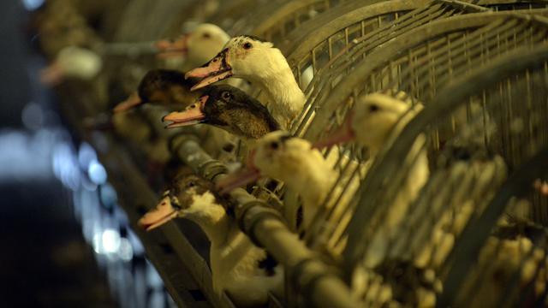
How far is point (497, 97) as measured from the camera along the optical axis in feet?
12.6

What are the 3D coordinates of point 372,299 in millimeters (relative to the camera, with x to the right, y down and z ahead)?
(200, 295, 3580)

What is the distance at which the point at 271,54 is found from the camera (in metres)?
5.22

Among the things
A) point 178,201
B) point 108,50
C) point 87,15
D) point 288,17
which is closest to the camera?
point 178,201

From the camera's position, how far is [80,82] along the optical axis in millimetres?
10414

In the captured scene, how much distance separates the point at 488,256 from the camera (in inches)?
148

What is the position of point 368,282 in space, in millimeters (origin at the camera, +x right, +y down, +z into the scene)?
(190, 259, 3561)

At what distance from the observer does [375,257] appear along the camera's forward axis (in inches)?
138

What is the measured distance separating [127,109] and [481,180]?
3.07 m

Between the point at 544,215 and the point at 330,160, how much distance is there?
544mm

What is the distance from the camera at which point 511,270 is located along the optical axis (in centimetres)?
369

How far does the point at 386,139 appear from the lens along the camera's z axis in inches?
152

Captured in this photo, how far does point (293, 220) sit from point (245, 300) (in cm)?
23

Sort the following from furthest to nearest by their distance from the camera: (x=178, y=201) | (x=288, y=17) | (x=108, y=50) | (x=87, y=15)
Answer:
1. (x=87, y=15)
2. (x=108, y=50)
3. (x=288, y=17)
4. (x=178, y=201)

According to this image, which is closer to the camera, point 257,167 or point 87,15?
point 257,167

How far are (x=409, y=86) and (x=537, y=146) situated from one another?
887 mm

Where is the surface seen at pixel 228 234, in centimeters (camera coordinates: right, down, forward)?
(-12, 20, 447)

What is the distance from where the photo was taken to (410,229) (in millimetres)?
3529

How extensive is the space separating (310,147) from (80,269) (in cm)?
649

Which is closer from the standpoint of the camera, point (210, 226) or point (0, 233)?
point (210, 226)

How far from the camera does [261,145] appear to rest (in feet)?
13.2

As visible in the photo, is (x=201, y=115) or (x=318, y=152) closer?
(x=318, y=152)

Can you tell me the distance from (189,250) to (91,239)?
190 inches
